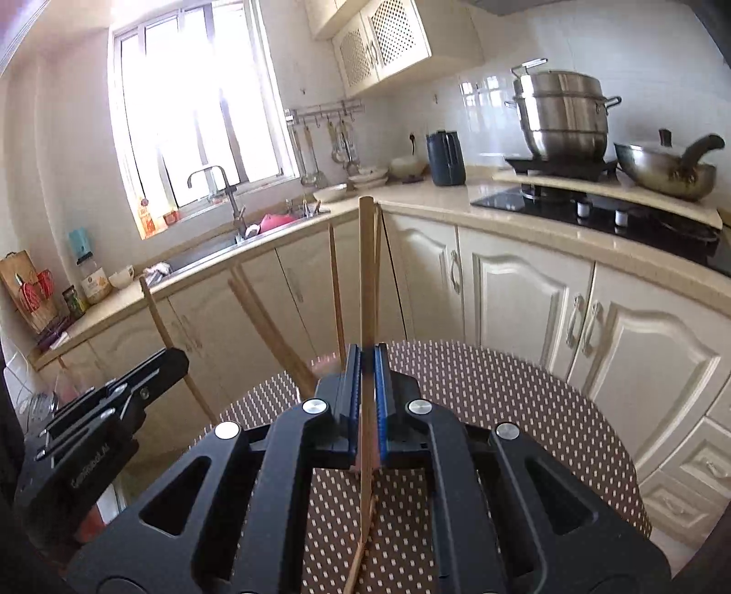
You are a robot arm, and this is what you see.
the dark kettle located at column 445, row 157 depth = 103 centimeters
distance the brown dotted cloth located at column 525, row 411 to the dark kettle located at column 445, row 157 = 100 centimeters
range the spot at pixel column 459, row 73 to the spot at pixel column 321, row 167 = 92 centimeters
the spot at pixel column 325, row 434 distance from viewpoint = 7 centimeters
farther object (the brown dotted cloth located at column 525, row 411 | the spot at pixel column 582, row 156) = the spot at pixel column 582, row 156
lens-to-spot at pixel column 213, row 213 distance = 128 centimeters
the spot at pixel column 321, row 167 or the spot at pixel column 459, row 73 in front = the spot at pixel column 459, row 73
